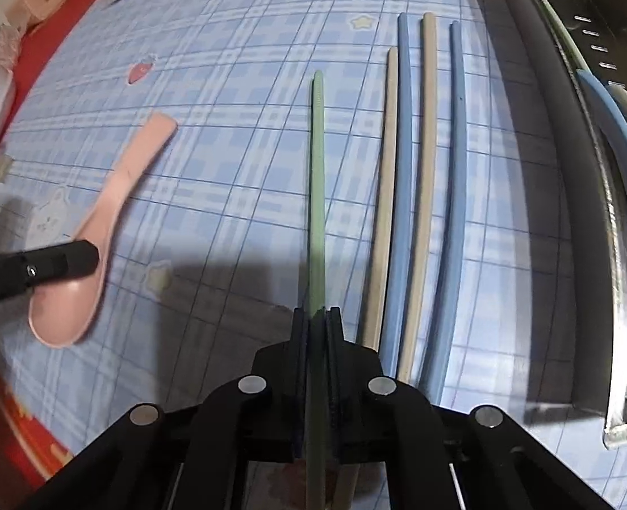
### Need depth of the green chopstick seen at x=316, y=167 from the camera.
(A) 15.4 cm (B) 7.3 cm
A

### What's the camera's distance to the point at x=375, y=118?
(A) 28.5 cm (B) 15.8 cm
B

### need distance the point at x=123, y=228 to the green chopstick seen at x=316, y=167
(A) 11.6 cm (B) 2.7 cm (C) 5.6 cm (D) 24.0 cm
A

